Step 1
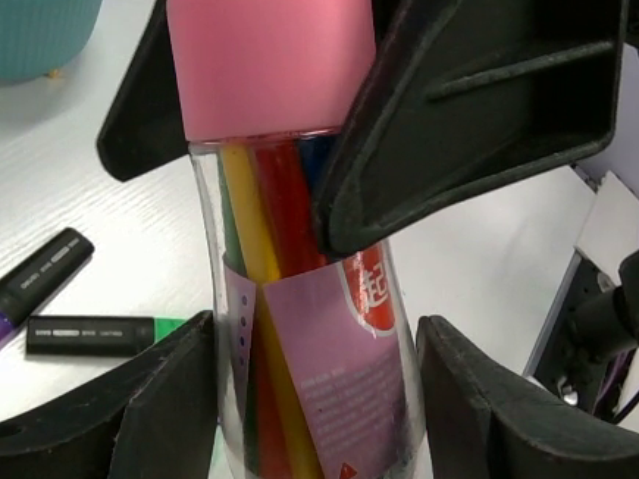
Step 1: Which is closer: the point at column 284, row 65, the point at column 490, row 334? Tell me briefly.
Should be the point at column 284, row 65.
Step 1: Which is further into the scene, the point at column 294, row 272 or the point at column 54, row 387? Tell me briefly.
I think the point at column 54, row 387.
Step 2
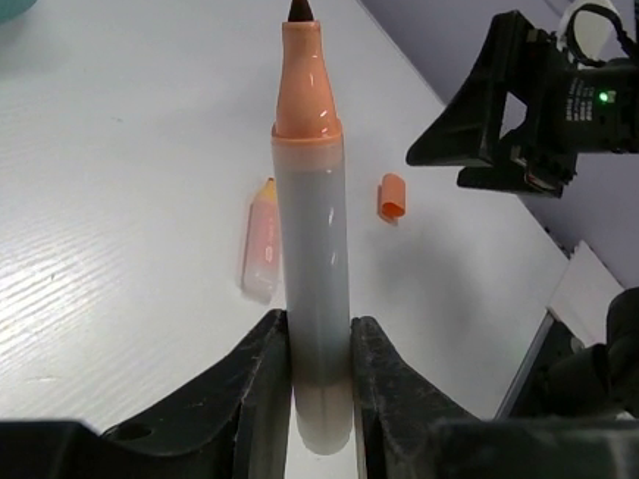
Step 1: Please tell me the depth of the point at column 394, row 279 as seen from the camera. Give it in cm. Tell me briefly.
It's roughly 12.6 cm from the lens.
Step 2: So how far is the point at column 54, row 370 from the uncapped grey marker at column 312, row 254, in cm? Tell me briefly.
That's roughly 22.0 cm.
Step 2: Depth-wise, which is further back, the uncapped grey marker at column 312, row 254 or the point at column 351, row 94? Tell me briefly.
The point at column 351, row 94 is more distant.
